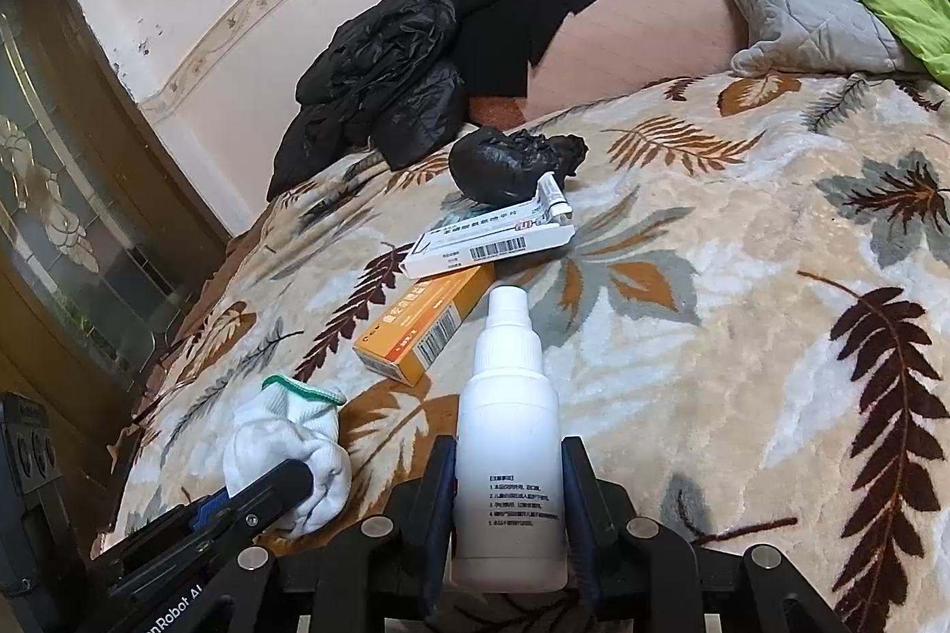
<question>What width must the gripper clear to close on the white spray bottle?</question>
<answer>The real width of the white spray bottle is roughly 1.1 inches.</answer>
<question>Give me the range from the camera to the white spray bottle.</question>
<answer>The distance from the camera to the white spray bottle is 4.0 inches.</answer>
